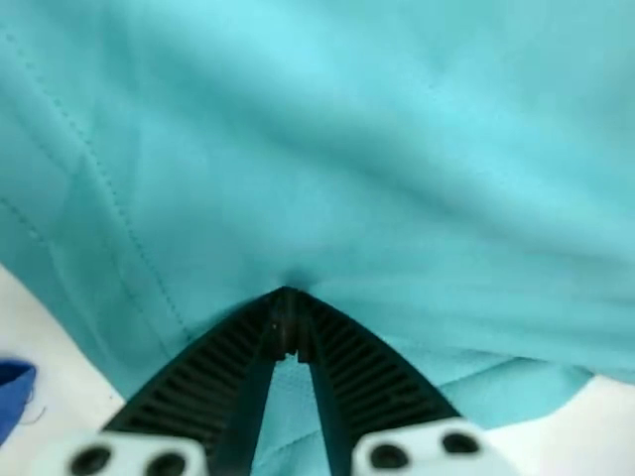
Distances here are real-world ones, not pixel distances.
How long would a straight line from the spot at (35, 407) to the spot at (455, 280) be? Round it. Answer: 12 centimeters
In this picture, how far from the camera is the spot at (509, 278)? Round it. Answer: 12 centimeters
How far is the spot at (88, 104) from where the picture was taken? Round it. Answer: 10 centimeters
30 centimeters — is the spot at (66, 341) closer than that to the camera? Answer: yes
Camera distance of the spot at (590, 144)? Round it. Answer: 11 centimeters
Tell me how far into the scene the spot at (41, 388) sits, measured from the camera. Round it. Answer: 13 centimeters
Estimate the true distance between the spot at (590, 144) and the spot at (66, 341). Round it. Answer: 15 centimeters
